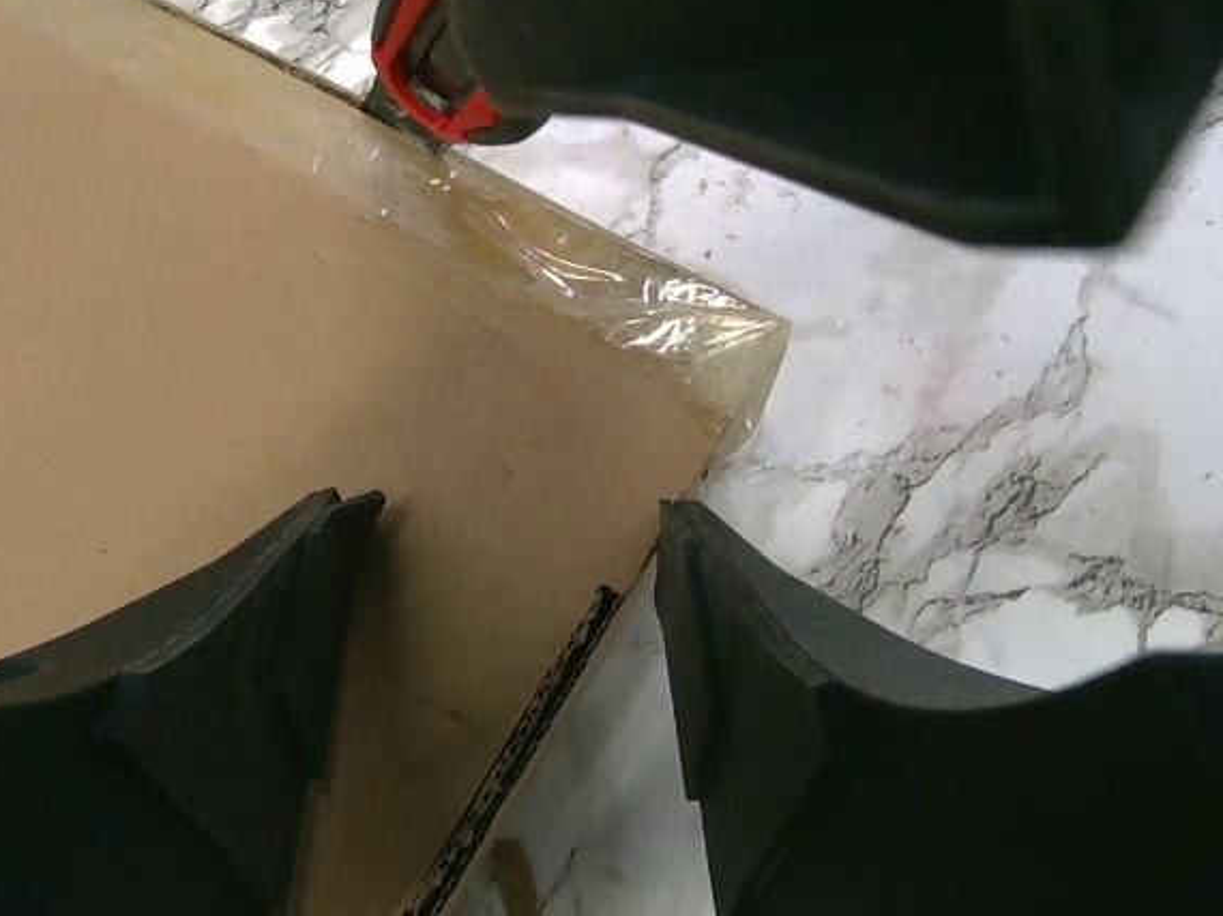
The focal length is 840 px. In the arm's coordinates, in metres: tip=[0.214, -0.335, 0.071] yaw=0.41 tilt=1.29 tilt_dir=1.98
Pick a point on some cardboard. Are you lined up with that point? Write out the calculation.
Cardboard: at (146, 316)
Where the gripper would land if lowered vertically: (505, 518)
Error right in the picture: about -0.071 m
Error up in the picture: about 0.040 m
Picture right, in the arm's axes = (cos(yaw), sin(yaw)) = (cos(0.41), sin(0.41)) = (0.917, 0.399)
Picture up, in the arm's axes = (-sin(yaw), cos(yaw)) = (-0.399, 0.917)
Move = error right * picture right + error up * picture up = -0.071 * (0.917, 0.399) + 0.040 * (-0.399, 0.917) = (-0.081, 0.008) m
Target = tip + move = (0.214, -0.335) + (-0.081, 0.008) = (0.133, -0.327) m
Distance to move = sqrt((-0.081)^2 + 0.008^2) = 0.081 m
Lined up (within 0.02 m)? 0.081 >= 0.02, so no
